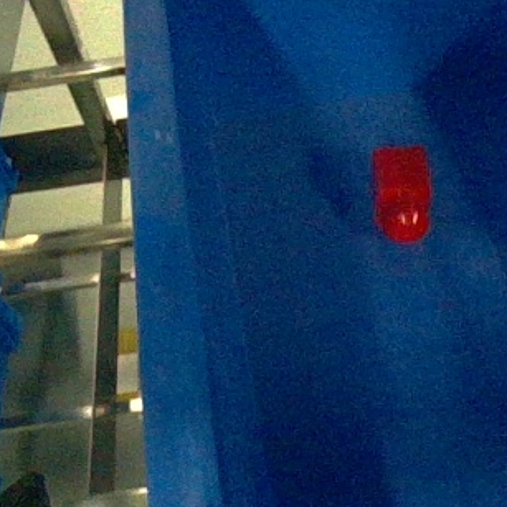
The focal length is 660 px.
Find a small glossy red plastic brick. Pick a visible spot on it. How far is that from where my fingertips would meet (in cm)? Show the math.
Where the fingertips would meet: at (323, 497), depth ≈ 10.1 cm
Small glossy red plastic brick: at (402, 194), depth ≈ 39.1 cm
Forward = object depth − fingertip depth = 39.1 − 10.1 = 29.0 cm
Right of the fingertips ≈ 7.2 cm
Down from the fingertips ≈ -11.4 cm
Distance = √(forward² + right² + down²) = √(29.0² + 7.2² + (-11.4)²) = 32.0 cm
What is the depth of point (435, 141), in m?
0.452
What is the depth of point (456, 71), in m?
0.478
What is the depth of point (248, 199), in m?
0.436
